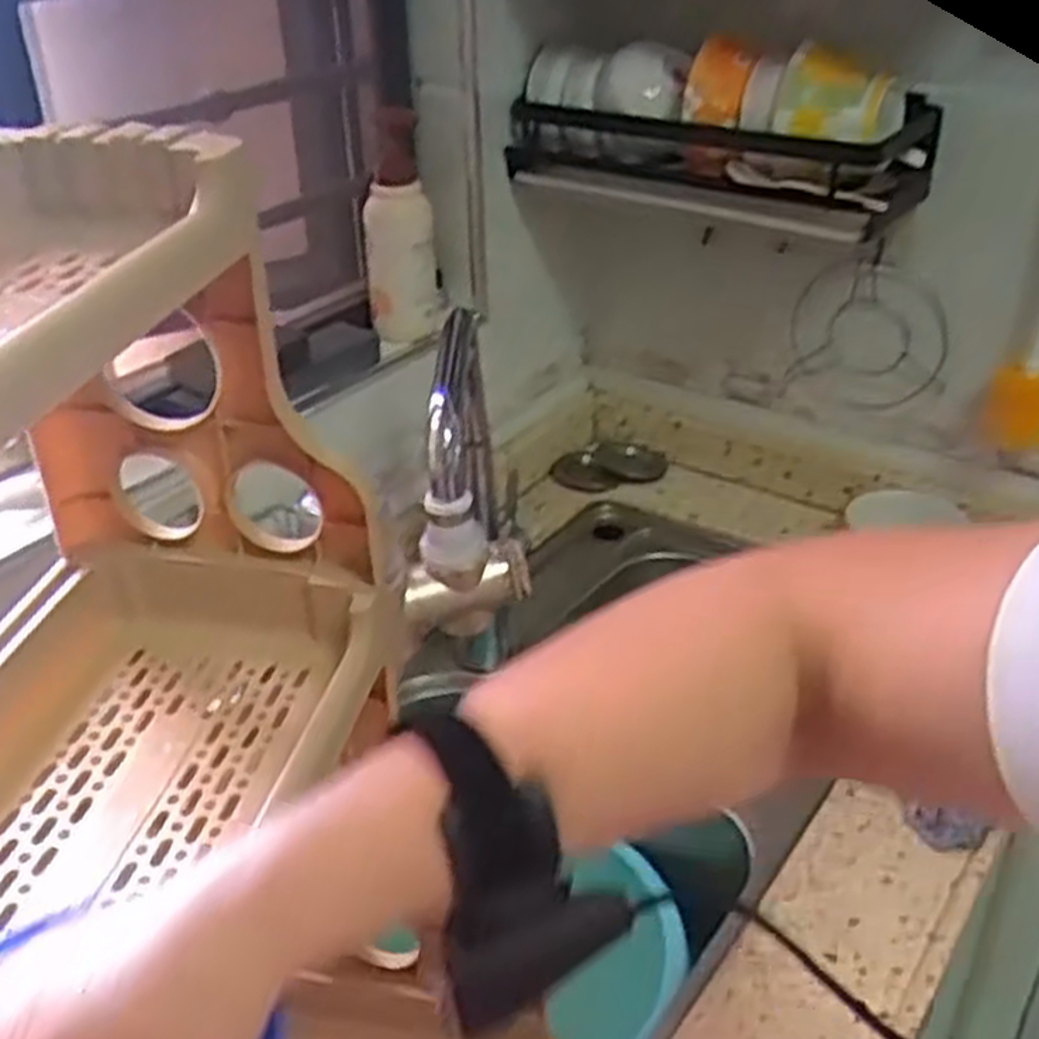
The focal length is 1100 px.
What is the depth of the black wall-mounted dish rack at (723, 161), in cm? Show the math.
Endpoints: (505, 166), (935, 161)
Real span ~ 40.8 cm
Span in the image = sqrt((935 - 505)**2 + (166 - 161)**2) = 430 px
Distance = focal length * real span / span in the image = 1100 * 40.8 / 430 = 104.4 cm
